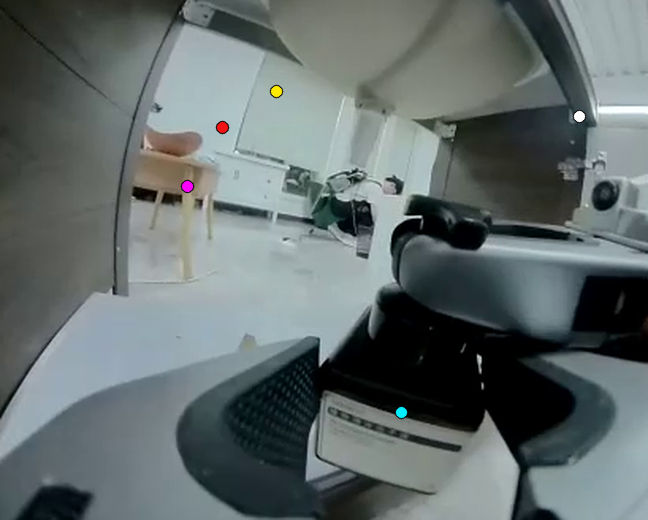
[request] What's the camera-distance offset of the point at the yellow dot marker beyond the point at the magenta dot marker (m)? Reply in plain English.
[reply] From the viewpoint, the point at the yellow dot marker is farther than the point at the magenta dot marker by approximately 2.50m.
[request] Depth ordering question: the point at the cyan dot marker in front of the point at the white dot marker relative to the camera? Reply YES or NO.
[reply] YES.
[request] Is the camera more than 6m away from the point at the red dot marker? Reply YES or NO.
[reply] NO.
